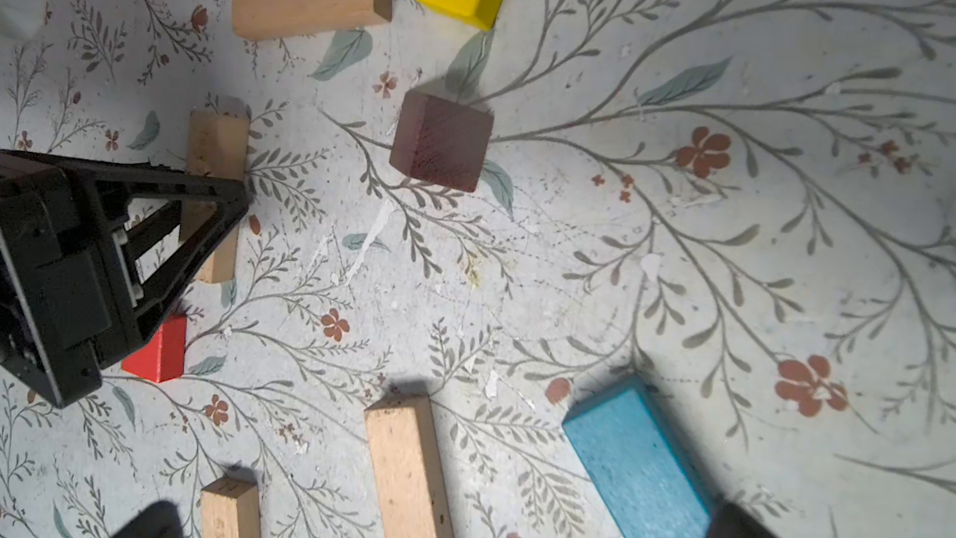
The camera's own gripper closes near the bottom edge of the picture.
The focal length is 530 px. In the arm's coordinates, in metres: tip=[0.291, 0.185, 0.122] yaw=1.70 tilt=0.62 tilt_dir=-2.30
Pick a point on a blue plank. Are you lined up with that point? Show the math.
Blue plank: pixel (621, 435)
Going straight down, the gripper lands at: (567, 373)
Gap right in the image: about 0.021 m
Gap up in the image: about -0.014 m
Image right, in the arm's axes = (cos(yaw), sin(yaw)) = (cos(1.70), sin(1.70)) = (-0.129, 0.992)
Image up, in the arm's axes = (-sin(yaw), cos(yaw)) = (-0.992, -0.129)
Move = gap right * image right + gap up * image up = 0.021 * (-0.129, 0.992) + (-0.014) * (-0.992, -0.129) = (0.011, 0.023) m
New position = tip + move = (0.291, 0.185) + (0.011, 0.023) = (0.302, 0.208) m
Length of the move = sqrt(0.011^2 + 0.023^2) = 0.025 m
Lined up (within 0.02 m)? 0.025 >= 0.02, so no
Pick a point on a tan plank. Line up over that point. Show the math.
Tan plank: pixel (402, 429)
Going straight down, the gripper lands at: (567, 373)
Gap right in the image: about -0.063 m
Gap up in the image: about -0.025 m
Image right, in the arm's axes = (cos(yaw), sin(yaw)) = (cos(1.70), sin(1.70)) = (-0.129, 0.992)
Image up, in the arm's axes = (-sin(yaw), cos(yaw)) = (-0.992, -0.129)
Move = gap right * image right + gap up * image up = -0.063 * (-0.129, 0.992) + (-0.025) * (-0.992, -0.129) = (0.033, -0.059) m
New position = tip + move = (0.291, 0.185) + (0.033, -0.059) = (0.324, 0.126) m
Length of the move = sqrt(0.033^2 + (-0.059)^2) = 0.068 m
Lined up to begin with (within 0.02 m)? 0.068 >= 0.02, so no
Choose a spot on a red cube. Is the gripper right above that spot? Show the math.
Red cube: pixel (156, 364)
Going straight down, the gripper lands at: (567, 373)
Gap right in the image: about -0.204 m
Gap up in the image: about -0.015 m
Image right, in the arm's axes = (cos(yaw), sin(yaw)) = (cos(1.70), sin(1.70)) = (-0.129, 0.992)
Image up, in the arm's axes = (-sin(yaw), cos(yaw)) = (-0.992, -0.129)
Move = gap right * image right + gap up * image up = -0.204 * (-0.129, 0.992) + (-0.015) * (-0.992, -0.129) = (0.041, -0.200) m
New position = tip + move = (0.291, 0.185) + (0.041, -0.200) = (0.332, -0.015) m
Length of the move = sqrt(0.041^2 + (-0.200)^2) = 0.204 m
Lined up (within 0.02 m)? 0.204 >= 0.02, so no
